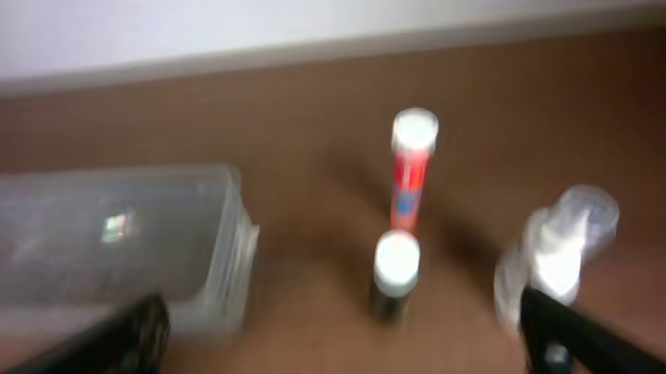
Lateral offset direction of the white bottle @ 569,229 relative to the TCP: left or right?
right
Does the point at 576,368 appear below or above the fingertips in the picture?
below
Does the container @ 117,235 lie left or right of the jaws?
left
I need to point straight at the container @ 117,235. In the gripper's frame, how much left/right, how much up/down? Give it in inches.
9.9 in left, 5.7 in down
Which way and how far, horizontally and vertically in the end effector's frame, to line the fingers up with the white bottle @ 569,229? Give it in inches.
6.0 in right, 1.7 in down
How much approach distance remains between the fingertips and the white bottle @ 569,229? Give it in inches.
4.4 in
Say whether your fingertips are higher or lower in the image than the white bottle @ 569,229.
lower
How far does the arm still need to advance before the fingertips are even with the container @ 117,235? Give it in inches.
10.2 in
